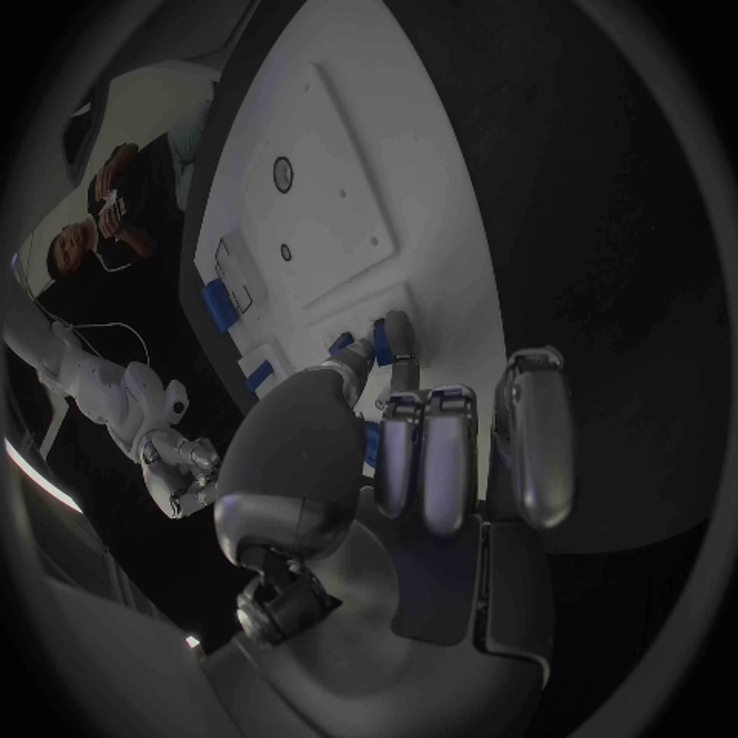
Q: quick check: the surface at 266,208 or the surface at 498,231 closer to cam?
A: surface at 498,231
Q: Guess how far the surface at 483,177 is from the lens. (Unit: cm) No need to be exact.
A: 8
Q: How far off is the surface at 415,311 from whoever took this picture, in cm? No need to be exact.
A: 13
Q: Distance between the surface at 523,236 and the surface at 311,329 please
(Unit: cm) No need to be exact.
A: 17
Q: Between the surface at 311,329 and the surface at 523,236, what's closest to the camera?
A: surface at 523,236
Q: From this vantage point, how far off is the surface at 512,234, in cm? No need to be exact.
A: 9
Q: Report the point-to-point distance between the surface at 483,177 and the surface at 266,208. (Unit: cm) No need to be exact.
A: 16
